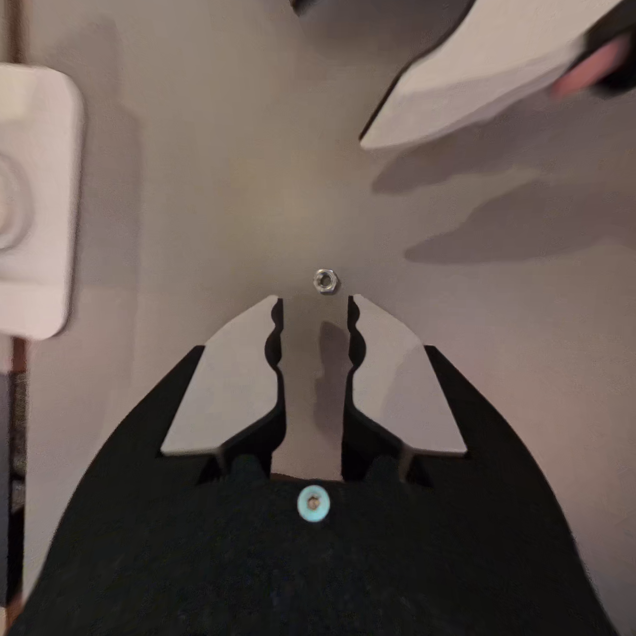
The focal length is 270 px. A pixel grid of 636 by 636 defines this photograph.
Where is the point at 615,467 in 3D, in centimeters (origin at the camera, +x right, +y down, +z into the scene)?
(19.6, 9.8, 17.6)

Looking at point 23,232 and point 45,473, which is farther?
point 45,473

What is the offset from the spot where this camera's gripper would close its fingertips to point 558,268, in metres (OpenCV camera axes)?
(0.157, -0.023, 0.029)

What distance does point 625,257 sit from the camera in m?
0.166

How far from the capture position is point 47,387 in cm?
25.0

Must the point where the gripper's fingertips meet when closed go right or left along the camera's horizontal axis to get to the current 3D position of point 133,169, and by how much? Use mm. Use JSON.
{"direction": "left", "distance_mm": 148}

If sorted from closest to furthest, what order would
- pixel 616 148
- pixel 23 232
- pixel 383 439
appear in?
pixel 383 439
pixel 616 148
pixel 23 232

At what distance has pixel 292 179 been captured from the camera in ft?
0.643

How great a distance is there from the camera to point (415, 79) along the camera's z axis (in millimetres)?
75

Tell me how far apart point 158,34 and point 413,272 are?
26.2cm

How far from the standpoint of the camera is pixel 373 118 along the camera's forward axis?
0.283 ft

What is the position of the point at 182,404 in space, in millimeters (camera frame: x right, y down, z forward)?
(-37, 23, 72)

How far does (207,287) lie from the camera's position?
21.5cm

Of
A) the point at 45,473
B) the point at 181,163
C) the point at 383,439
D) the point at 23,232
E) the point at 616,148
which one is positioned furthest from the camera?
the point at 45,473

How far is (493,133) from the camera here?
17.2cm

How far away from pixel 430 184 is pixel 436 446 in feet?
0.578

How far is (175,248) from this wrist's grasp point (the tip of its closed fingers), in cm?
14.4

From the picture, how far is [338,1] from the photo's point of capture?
179 millimetres

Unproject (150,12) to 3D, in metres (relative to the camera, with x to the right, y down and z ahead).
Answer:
(-0.126, -0.231, 0.201)

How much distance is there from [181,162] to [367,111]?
14.5 centimetres

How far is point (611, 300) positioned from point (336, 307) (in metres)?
0.175

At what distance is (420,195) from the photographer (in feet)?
0.600

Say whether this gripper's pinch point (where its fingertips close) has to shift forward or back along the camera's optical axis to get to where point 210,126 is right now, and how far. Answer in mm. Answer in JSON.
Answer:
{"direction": "forward", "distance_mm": 59}

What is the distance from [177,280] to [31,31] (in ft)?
0.779

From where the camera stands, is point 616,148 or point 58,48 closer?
point 616,148
